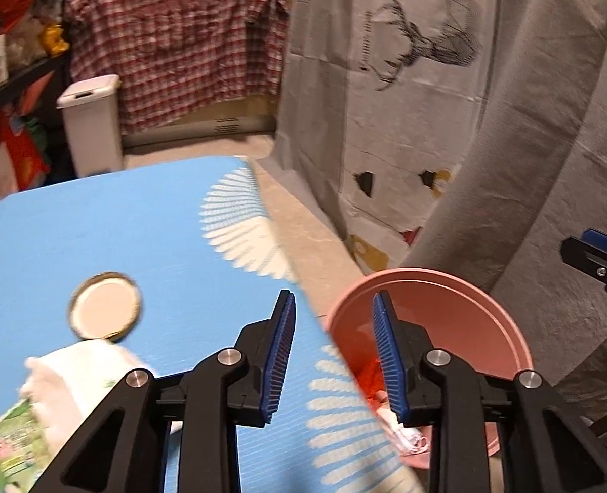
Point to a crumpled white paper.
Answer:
(77,377)

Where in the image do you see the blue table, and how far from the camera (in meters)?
(82, 235), 0.310 meters

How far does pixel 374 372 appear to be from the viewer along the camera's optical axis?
44.2 centimetres

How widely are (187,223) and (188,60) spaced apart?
884mm

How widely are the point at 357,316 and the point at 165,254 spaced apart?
233 millimetres

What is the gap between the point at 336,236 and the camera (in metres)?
0.844

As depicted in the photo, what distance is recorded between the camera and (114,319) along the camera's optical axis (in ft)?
0.781

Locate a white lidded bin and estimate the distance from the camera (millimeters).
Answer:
(90, 119), 722 millimeters

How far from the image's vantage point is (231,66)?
3.204 feet

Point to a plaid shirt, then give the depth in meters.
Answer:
[173,33], 0.819 meters

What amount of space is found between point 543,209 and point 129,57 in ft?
3.943

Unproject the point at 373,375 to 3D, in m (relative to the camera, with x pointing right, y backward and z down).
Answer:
(0.102, -0.441, 0.200)

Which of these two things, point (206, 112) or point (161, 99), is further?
point (206, 112)

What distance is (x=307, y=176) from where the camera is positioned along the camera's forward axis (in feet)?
3.154

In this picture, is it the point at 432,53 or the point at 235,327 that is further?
the point at 432,53

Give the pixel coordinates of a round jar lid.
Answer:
(105, 306)

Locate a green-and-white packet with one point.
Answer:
[16,453]

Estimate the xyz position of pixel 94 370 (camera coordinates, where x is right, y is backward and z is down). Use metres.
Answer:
(-0.142, -0.163, 0.086)

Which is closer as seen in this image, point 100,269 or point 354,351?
point 100,269

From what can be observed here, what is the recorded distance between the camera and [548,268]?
314mm

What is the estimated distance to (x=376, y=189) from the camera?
0.612m

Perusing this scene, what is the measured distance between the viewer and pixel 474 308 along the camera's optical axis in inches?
14.09

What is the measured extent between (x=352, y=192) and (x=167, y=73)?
80.3 cm
